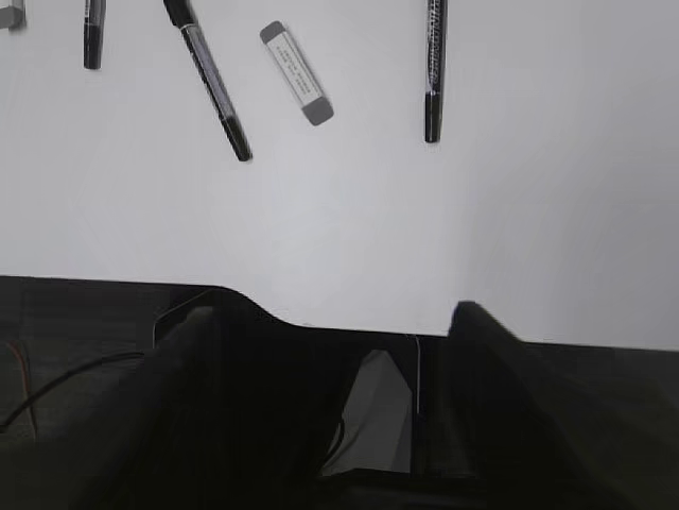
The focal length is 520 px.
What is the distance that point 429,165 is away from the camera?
0.312 m

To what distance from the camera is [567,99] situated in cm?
29.5

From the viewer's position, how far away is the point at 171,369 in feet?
0.292

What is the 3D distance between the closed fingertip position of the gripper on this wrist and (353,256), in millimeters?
205

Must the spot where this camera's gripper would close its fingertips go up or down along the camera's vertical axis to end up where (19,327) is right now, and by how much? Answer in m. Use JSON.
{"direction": "down", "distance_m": 0.202}

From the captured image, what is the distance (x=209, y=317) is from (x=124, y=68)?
0.291m

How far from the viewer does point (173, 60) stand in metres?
0.339

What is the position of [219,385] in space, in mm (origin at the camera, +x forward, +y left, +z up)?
(113, 26, -32)

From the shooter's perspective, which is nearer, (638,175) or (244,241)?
(638,175)

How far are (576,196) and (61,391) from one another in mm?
1351

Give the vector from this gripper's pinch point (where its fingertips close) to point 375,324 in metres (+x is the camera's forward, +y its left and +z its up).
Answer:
(0.205, -0.022, -0.030)

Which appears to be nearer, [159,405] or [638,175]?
[159,405]

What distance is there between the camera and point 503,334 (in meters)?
0.103

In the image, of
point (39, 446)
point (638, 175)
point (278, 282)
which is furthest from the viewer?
point (278, 282)

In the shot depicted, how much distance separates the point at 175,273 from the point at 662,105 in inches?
12.15

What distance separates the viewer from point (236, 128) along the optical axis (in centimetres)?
32.7

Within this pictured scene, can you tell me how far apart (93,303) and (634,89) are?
124.7 cm

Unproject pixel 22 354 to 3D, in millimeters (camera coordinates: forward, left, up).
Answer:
(1299, 789, -294)

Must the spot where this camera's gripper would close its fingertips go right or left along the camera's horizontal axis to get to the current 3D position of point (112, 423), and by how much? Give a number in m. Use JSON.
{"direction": "left", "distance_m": 0.031}

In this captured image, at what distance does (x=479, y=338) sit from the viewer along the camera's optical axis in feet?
0.328

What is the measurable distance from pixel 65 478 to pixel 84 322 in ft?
4.419

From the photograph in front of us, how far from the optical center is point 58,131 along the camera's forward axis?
0.358 meters

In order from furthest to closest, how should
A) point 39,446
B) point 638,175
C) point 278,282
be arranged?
point 278,282, point 638,175, point 39,446

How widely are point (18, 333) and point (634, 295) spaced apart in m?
1.405

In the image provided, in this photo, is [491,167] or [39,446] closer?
[39,446]

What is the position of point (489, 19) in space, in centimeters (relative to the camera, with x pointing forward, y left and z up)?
(30.0, -8.5, 12.3)

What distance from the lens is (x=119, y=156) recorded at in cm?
35.0
